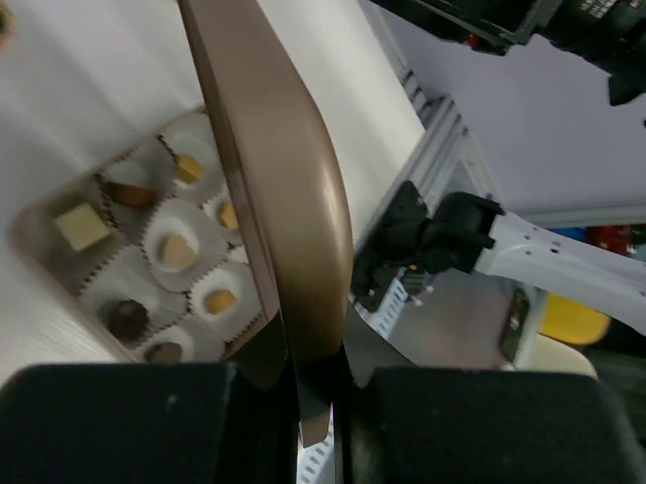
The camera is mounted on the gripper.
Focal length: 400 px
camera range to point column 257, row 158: 6.2 centimetres
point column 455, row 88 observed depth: 67.0 centimetres
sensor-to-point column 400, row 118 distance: 59.1 centimetres
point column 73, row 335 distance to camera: 30.0 centimetres
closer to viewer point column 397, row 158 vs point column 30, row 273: Point column 30, row 273
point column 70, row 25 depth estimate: 30.3 centimetres
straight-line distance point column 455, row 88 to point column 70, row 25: 56.6 centimetres
